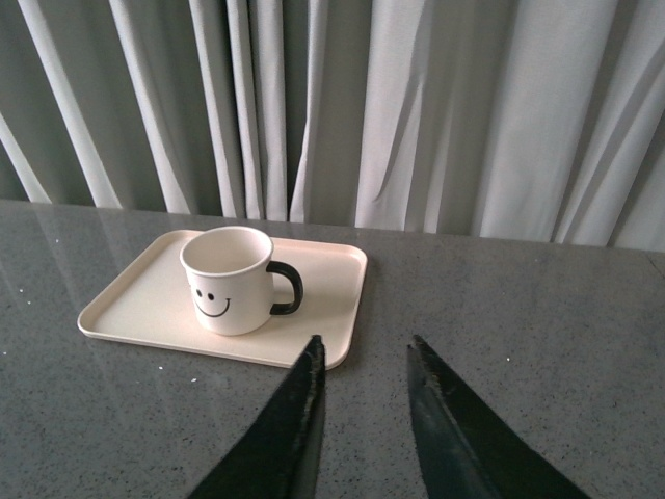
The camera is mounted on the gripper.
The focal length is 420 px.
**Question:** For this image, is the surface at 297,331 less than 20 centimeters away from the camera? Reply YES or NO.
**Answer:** NO

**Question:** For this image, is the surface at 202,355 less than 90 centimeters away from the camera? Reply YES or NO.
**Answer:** YES

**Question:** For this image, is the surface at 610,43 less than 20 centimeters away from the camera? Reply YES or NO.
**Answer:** NO

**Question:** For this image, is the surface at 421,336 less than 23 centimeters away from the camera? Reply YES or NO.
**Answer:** NO

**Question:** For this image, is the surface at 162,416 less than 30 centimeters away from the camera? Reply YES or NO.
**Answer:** NO

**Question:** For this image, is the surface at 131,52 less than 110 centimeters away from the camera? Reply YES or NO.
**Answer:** YES

